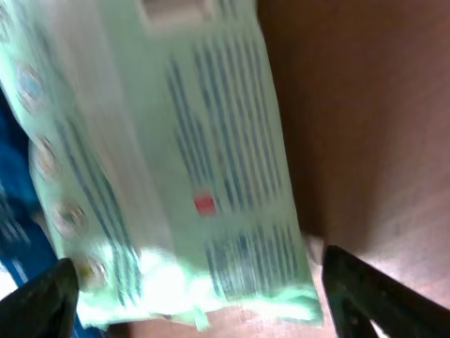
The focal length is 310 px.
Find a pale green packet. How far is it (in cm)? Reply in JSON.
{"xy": [134, 76], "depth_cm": 7.1}
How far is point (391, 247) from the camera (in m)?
0.094
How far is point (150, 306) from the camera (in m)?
0.090
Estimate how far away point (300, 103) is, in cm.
8.9
